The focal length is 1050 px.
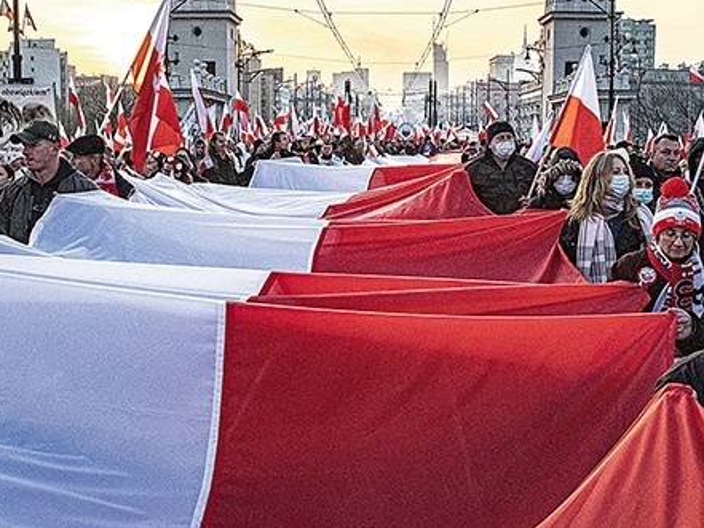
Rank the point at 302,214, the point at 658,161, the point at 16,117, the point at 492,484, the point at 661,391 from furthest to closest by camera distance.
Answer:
the point at 16,117 → the point at 302,214 → the point at 658,161 → the point at 492,484 → the point at 661,391

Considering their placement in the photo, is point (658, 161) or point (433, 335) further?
point (658, 161)

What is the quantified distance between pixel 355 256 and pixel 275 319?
332 cm

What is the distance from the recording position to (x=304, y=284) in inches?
210

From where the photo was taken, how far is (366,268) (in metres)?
7.50

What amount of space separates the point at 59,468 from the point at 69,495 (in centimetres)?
15

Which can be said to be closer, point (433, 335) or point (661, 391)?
point (661, 391)

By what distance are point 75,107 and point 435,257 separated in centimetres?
1629

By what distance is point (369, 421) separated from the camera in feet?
13.2

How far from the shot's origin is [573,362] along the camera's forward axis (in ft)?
13.9

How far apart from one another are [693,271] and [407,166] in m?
10.8

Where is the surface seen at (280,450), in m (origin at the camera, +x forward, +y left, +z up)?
(4.00, 0.27, -0.70)

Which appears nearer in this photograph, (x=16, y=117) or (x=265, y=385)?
(x=265, y=385)

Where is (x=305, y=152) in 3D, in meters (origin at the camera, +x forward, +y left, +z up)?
(20.58, 0.90, 2.18)

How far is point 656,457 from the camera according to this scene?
9.24ft

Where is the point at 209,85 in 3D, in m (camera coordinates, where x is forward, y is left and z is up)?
(69.82, 9.37, 11.81)

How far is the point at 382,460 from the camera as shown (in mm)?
3960

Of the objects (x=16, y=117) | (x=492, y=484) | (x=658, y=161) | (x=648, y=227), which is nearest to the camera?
(x=492, y=484)

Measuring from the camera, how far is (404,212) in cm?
1018

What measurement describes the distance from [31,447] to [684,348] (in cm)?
278

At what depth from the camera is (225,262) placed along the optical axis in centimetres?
767

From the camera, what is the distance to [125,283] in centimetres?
470

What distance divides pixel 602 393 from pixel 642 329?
351mm
